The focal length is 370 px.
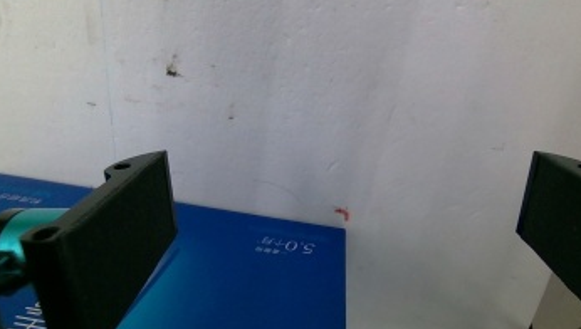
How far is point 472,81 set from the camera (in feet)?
0.642

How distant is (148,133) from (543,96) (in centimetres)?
23.3

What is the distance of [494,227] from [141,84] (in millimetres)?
236

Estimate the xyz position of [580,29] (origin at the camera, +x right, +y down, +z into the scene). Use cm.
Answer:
(15.2, -7.1, 17.9)

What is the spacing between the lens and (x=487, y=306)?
9.79 inches

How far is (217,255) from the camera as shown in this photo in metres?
0.200

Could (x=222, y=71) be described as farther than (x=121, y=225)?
Yes

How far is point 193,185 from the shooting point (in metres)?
0.241

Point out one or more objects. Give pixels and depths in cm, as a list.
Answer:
- box (235,289): 17.9 cm

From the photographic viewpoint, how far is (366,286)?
0.254 m

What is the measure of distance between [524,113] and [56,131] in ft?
0.935

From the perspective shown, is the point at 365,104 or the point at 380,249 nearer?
the point at 365,104

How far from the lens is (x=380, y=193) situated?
227mm

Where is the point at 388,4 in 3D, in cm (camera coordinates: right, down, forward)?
(5.2, -8.5, 18.7)

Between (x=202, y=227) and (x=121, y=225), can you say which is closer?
(x=121, y=225)

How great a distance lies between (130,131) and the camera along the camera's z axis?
9.17 inches

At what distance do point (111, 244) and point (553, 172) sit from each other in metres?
0.098

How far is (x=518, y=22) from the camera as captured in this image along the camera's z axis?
18.2 centimetres
